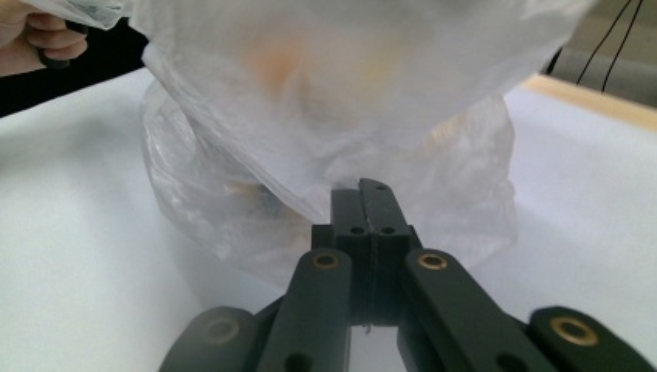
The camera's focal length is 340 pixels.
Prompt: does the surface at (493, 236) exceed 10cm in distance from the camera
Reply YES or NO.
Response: YES

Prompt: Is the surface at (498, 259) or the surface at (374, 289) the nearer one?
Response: Closer: the surface at (374, 289)

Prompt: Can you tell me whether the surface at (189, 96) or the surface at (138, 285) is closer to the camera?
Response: The surface at (189, 96) is the nearer one.

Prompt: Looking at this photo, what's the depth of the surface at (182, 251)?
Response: About 24.8cm.

